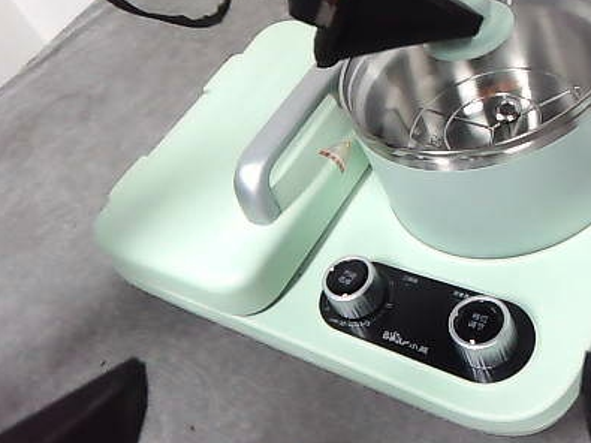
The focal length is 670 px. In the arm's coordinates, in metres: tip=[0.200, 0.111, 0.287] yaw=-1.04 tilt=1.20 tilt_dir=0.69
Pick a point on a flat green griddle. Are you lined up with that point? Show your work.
Flat green griddle: pixel (195, 211)
Going straight down, the gripper lands: below the image
Gap right in the image ≈ -0.182 m
Gap up in the image ≈ 0.259 m
Image right, in the arm's axes = (cos(yaw), sin(yaw)) = (cos(-1.04), sin(-1.04)) = (0.506, -0.862)
Image up, in the arm's axes = (-sin(yaw), cos(yaw)) = (0.862, 0.506)
Move = gap right * image right + gap up * image up = -0.182 * (0.506, -0.862) + 0.259 * (0.862, 0.506) = (0.131, 0.288) m
Target = tip + move = (0.200, 0.111) + (0.131, 0.288) = (0.331, 0.399) m
Length of the move = sqrt(0.131^2 + 0.288^2) = 0.316 m
Lined up (within 0.02 m)? 0.316 >= 0.02, so no
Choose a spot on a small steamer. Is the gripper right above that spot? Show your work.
Small steamer: pixel (501, 196)
Going straight down, the gripper lands: below the image
Gap right in the image ≈ 0.019 m
Gap up in the image ≈ 0.189 m
Image right, in the arm's axes = (cos(yaw), sin(yaw)) = (cos(-1.04), sin(-1.04)) = (0.506, -0.862)
Image up, in the arm's axes = (-sin(yaw), cos(yaw)) = (0.862, 0.506)
Move = gap right * image right + gap up * image up = 0.019 * (0.506, -0.862) + 0.189 * (0.862, 0.506) = (0.173, 0.079) m
Target = tip + move = (0.200, 0.111) + (0.173, 0.079) = (0.373, 0.190) m
Length of the move = sqrt(0.173^2 + 0.079^2) = 0.190 m
Lined up (within 0.02 m)? 0.190 >= 0.02, so no
